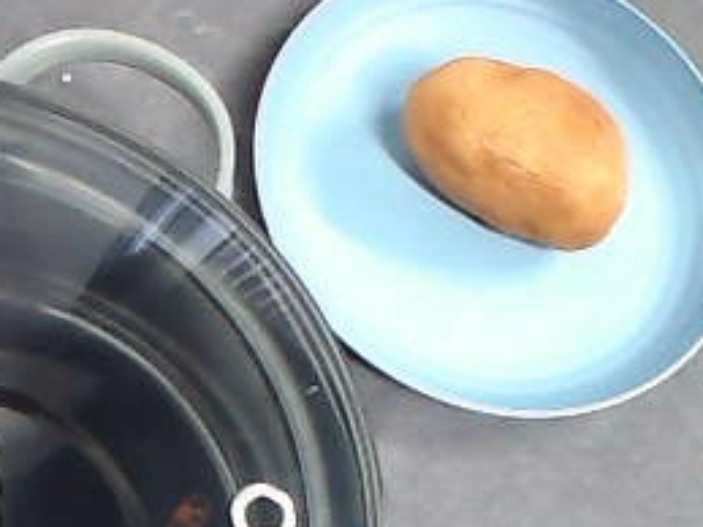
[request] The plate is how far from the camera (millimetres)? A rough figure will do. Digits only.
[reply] 481
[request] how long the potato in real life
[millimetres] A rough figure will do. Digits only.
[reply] 91
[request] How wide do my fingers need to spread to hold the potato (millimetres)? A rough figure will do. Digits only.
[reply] 61
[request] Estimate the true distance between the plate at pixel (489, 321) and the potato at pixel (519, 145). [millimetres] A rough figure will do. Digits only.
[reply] 72
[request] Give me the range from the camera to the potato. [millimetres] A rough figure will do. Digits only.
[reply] 448
